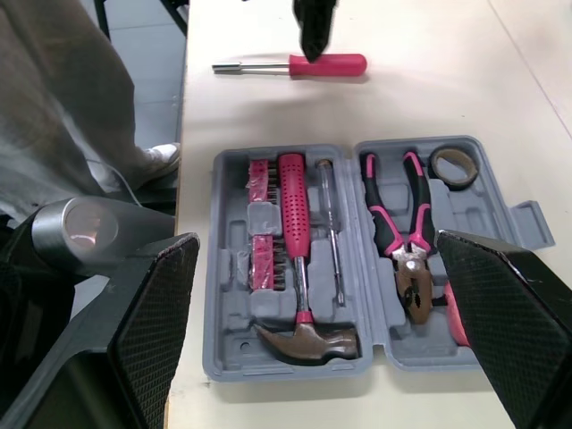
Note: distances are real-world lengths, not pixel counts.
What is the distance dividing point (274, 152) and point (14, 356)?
28.0 cm

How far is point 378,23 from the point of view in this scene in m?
0.435

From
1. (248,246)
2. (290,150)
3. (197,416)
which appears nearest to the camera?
(197,416)

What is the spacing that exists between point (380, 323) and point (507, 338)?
19.0cm

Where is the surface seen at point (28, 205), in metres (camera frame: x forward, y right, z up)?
(0.631, -0.477, 0.019)

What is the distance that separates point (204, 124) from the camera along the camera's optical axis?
37.2cm

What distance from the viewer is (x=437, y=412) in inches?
9.34

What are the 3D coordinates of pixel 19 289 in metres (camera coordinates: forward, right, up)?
(0.311, -0.243, -0.067)

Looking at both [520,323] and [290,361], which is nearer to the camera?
[520,323]

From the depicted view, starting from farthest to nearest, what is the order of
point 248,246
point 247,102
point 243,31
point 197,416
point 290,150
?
point 243,31, point 247,102, point 290,150, point 248,246, point 197,416

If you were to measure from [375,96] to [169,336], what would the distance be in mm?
362

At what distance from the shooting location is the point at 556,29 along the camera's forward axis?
16.58 inches

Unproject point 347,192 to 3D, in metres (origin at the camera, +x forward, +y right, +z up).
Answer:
(0.301, 0.051, 0.020)

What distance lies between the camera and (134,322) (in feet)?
0.201

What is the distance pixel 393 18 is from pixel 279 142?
0.245m

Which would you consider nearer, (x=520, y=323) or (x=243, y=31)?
(x=520, y=323)

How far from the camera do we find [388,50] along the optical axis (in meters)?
0.412

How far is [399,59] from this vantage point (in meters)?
0.404

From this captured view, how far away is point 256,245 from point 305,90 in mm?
198

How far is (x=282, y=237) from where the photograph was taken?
0.295 metres

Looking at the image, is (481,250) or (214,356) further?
(214,356)

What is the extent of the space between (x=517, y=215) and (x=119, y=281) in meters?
0.305

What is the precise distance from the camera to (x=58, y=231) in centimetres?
37.1
